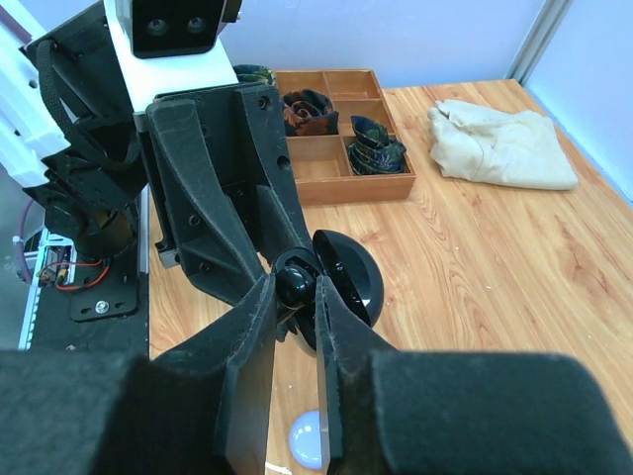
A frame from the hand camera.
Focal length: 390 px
<question>Need depth of point (233, 326) from the camera. Roughly is fine. Reply in plain English.</question>
<answer>Estimated at 93 mm.</answer>
<question>Can you see whether point (343, 266) or point (42, 18) is farther from the camera? Reply in plain English.</question>
<answer>Point (42, 18) is the more distant one.</answer>
<question>Let me know the depth of point (253, 262). Roughly is fine. Reply in plain English.</question>
<answer>Around 181 mm.</answer>
<question>What distance separates point (31, 236) from the camera? Roughly is fine. Reply in plain English.</question>
<answer>475 mm, roughly.</answer>
<question>When you look at this picture and think about how far things are from the camera, which would you say is nearer, point (96, 165) or point (604, 199)? Reply in plain English.</question>
<answer>Closer: point (96, 165)</answer>
